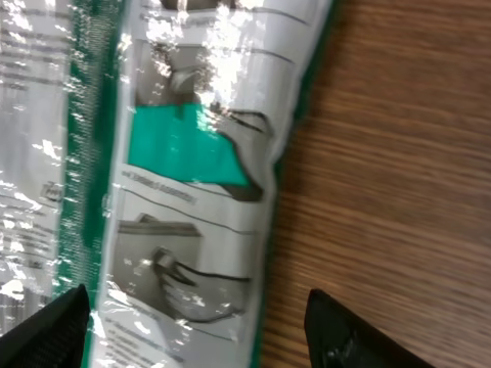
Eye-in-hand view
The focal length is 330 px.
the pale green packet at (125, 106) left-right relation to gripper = Left
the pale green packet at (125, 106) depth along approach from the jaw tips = 3 cm
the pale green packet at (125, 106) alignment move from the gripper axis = 2 cm left; 5 cm up
